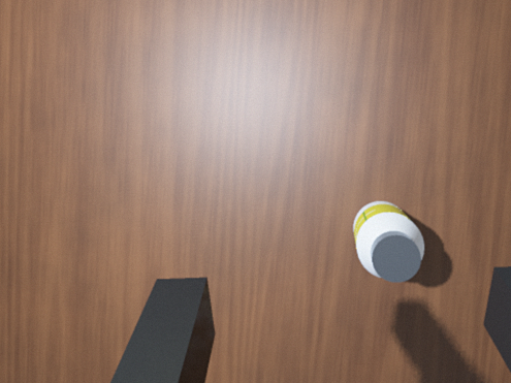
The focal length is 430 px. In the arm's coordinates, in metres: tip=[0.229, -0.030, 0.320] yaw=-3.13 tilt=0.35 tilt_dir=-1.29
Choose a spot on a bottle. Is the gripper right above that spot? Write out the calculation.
Bottle: at (388, 242)
Going straight down, the gripper lands at: (340, 193)
Offset right in the image ≈ 0.028 m
Offset up in the image ≈ -0.019 m
Image right, in the arm's axes = (cos(yaw), sin(yaw)) = (cos(-3.13), sin(-3.13)) = (-1.000, -0.012)
Image up, in the arm's axes = (-sin(yaw), cos(yaw)) = (0.012, -1.000)
Move = offset right × image right + offset up × image up = 0.028 × (-1.000, -0.012) + (-0.019) × (0.012, -1.000) = (-0.028, 0.019) m
Target = tip + move = (0.229, -0.030) + (-0.028, 0.019) = (0.201, -0.011) m
Distance to move = √((-0.028)² + 0.019²) = 0.034 m
Lined up (within 0.02 m)? 0.034 ≥ 0.02, so no
